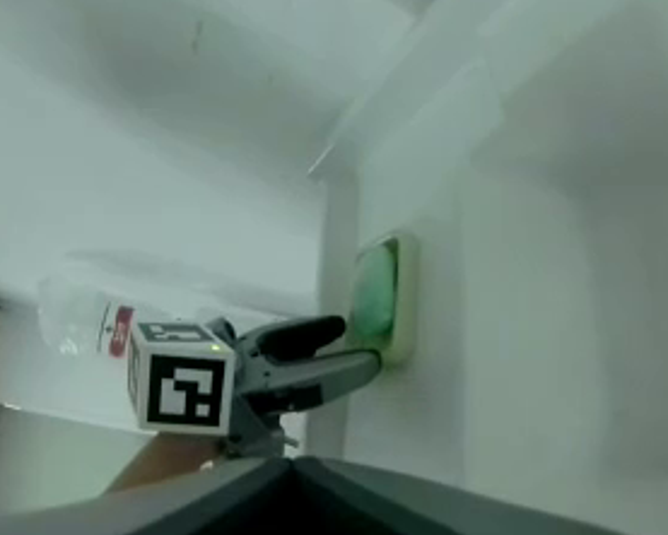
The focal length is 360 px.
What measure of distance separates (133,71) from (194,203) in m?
0.344

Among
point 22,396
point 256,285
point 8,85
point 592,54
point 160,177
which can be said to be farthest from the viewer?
point 22,396

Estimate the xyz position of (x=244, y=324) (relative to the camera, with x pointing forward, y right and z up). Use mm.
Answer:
(1431, -359, -231)

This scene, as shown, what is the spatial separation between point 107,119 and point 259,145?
238mm

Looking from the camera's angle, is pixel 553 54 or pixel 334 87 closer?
pixel 553 54

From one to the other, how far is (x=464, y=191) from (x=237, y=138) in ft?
1.143

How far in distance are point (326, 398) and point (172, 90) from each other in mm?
415

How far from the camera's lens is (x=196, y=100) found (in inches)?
17.11

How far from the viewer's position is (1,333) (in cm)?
265.4

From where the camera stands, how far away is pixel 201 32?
336mm

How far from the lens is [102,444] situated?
276.8cm

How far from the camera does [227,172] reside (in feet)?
1.936

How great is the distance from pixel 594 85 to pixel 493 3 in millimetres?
115

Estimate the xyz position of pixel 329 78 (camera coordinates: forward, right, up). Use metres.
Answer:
(0.396, -0.002, 0.218)

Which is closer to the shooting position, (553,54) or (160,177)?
(553,54)

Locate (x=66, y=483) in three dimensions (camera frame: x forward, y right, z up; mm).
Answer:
(2593, -2501, -2077)

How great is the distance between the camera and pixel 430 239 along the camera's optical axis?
325 mm

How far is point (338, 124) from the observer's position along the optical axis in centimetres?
45.5

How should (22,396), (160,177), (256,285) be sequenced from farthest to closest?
(22,396)
(256,285)
(160,177)

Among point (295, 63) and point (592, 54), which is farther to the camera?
point (295, 63)

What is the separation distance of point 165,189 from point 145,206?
0.110 m

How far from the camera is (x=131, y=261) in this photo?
1.122 meters

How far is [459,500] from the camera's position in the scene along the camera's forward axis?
2.95 inches
